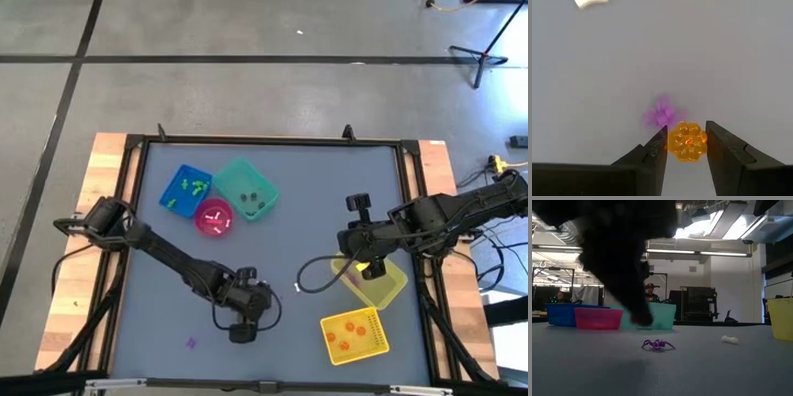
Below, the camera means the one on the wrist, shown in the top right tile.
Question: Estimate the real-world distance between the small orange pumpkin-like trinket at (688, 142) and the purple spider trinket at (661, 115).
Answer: 0.041 m or so.

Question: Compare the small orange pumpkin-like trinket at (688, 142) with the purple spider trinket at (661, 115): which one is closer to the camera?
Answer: I'd say the small orange pumpkin-like trinket.

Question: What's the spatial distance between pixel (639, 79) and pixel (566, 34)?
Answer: About 0.066 m apart.

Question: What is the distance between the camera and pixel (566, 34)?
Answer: Around 0.136 m.

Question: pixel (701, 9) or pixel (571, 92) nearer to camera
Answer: It's pixel (571, 92).

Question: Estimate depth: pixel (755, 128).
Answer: Pixel (755, 128) sits about 0.141 m away.

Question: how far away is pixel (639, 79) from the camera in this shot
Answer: About 0.136 m.

